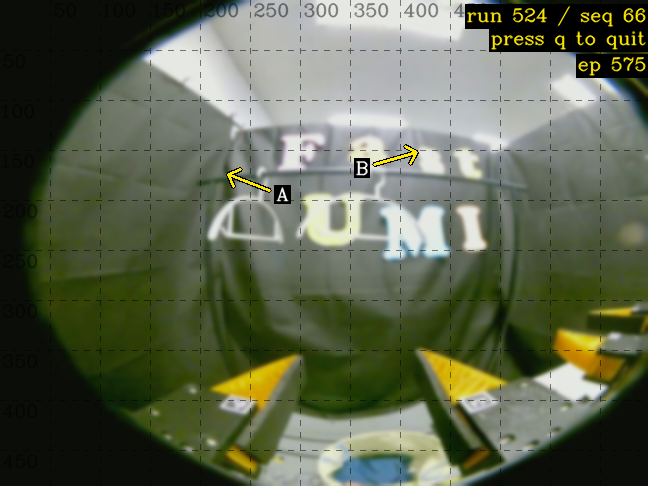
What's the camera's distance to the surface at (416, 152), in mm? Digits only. 1140
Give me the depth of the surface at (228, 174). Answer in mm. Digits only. 1203
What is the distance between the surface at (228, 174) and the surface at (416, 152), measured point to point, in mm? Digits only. 1181
